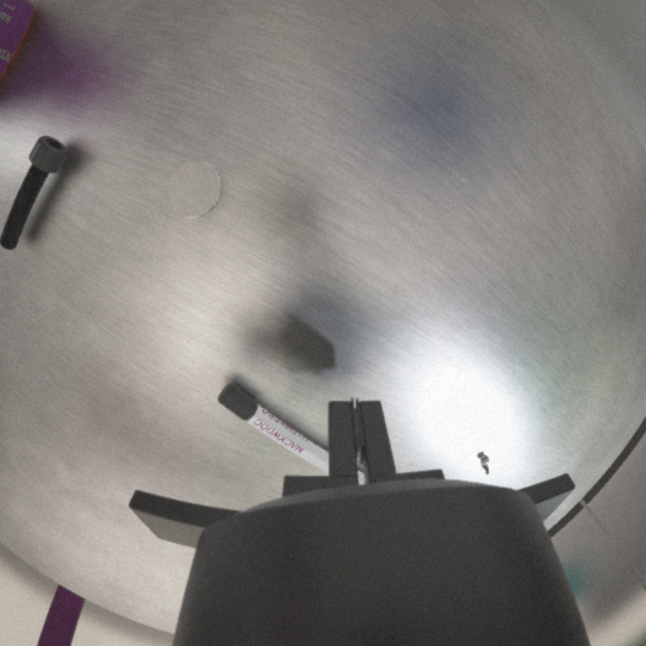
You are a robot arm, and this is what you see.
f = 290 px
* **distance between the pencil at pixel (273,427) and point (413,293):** 7.2 cm.
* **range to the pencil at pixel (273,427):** 10.6 cm.
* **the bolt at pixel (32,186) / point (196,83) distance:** 7.4 cm.
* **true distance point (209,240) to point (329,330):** 5.1 cm.
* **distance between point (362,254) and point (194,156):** 6.6 cm.
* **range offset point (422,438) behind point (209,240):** 3.8 cm.
